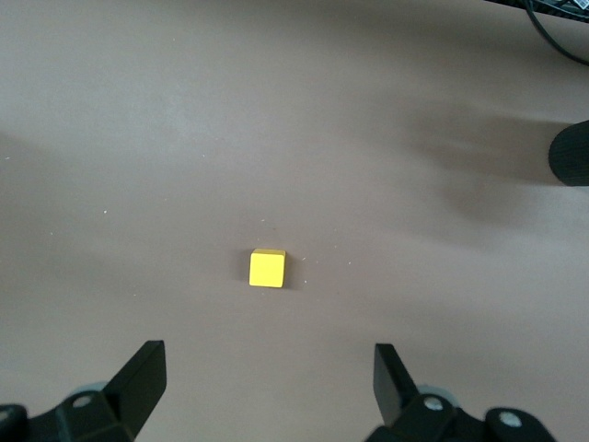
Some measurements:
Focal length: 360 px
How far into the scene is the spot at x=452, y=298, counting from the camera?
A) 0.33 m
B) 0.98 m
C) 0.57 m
C
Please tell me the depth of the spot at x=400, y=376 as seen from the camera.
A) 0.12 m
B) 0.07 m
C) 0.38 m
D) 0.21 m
A
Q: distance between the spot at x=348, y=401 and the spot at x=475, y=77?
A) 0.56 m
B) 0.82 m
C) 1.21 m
A
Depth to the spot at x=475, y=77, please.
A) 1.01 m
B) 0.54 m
B
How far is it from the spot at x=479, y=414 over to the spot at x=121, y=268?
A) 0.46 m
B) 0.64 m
B
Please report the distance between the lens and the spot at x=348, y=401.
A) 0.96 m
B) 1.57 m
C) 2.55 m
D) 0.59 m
D
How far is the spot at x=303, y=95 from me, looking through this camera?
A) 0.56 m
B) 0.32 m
A
